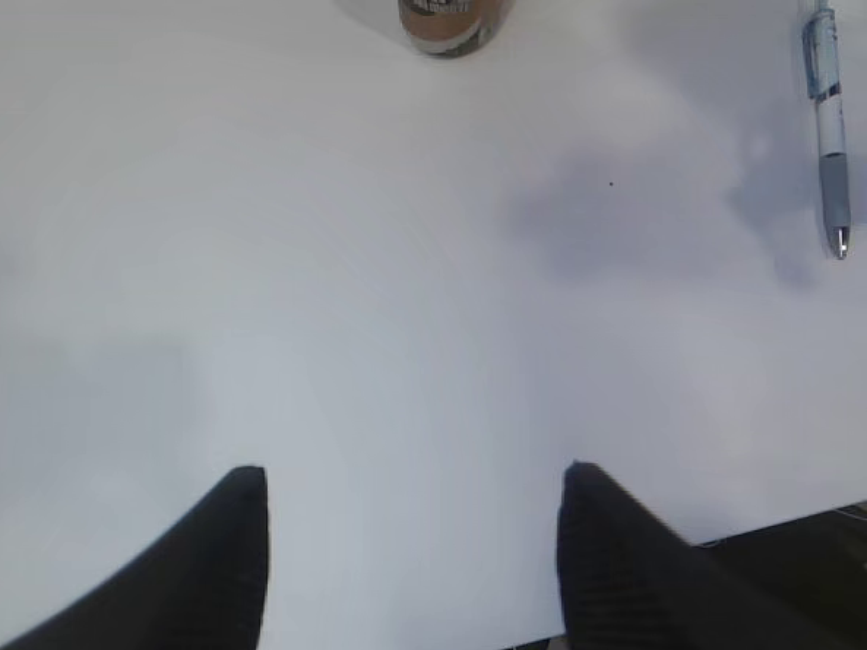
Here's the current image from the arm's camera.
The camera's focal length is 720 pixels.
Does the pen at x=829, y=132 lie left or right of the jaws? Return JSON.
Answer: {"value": "right"}
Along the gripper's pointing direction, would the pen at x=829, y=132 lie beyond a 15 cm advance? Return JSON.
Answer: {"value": true}
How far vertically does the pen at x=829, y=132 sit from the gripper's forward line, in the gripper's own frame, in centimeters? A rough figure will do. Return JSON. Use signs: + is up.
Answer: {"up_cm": 3}
